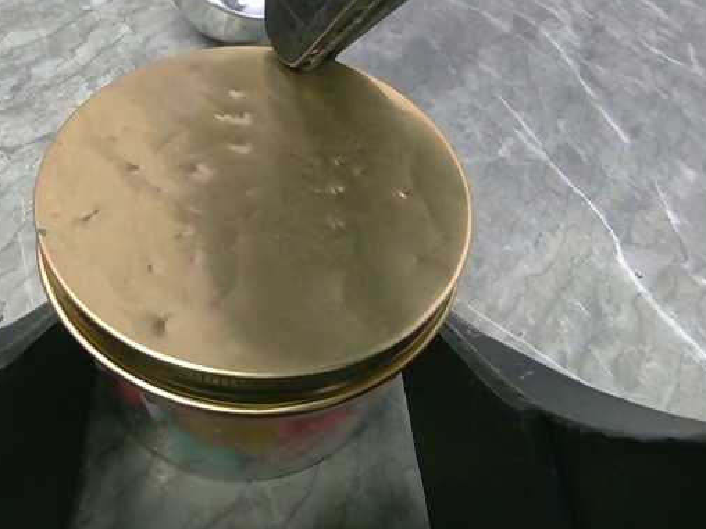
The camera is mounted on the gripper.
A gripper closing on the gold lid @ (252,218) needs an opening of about 7.8 centimeters.
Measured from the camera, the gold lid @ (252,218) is 9.7 centimeters away.
